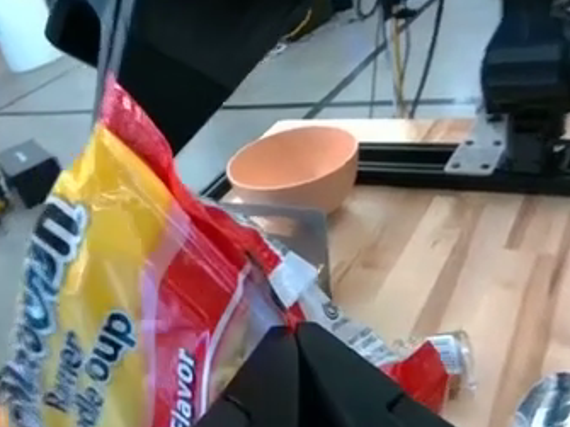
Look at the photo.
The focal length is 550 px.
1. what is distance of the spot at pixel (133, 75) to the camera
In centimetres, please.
The spot at pixel (133, 75) sits about 12.4 centimetres away.
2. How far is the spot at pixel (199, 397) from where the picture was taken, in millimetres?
106 millimetres from the camera.
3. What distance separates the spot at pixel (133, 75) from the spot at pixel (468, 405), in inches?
It's about 13.7 inches.
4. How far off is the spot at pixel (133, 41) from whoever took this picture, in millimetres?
Roughly 124 millimetres from the viewpoint.
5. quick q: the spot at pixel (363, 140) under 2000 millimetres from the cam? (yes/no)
yes
